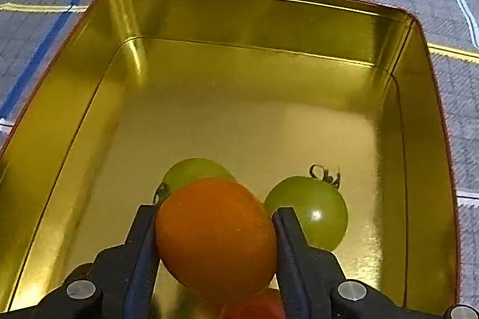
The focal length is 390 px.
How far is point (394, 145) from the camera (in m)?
0.188
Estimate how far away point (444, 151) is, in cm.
13.2
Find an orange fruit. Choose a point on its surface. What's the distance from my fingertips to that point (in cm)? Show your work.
Where the fingertips would meet: pixel (212, 216), depth ≈ 13.1 cm
Orange fruit: pixel (214, 230), depth ≈ 9.6 cm
Forward = object depth − fingertip depth = 9.6 − 13.1 = -3.5 cm
Right of the fingertips ≈ 0.0 cm
Down from the fingertips ≈ -0.5 cm
Distance = √(forward² + right² + down²) = √((-3.5)² + 0.0² + (-0.5)²) = 3.5 cm
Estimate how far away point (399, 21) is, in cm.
18.3
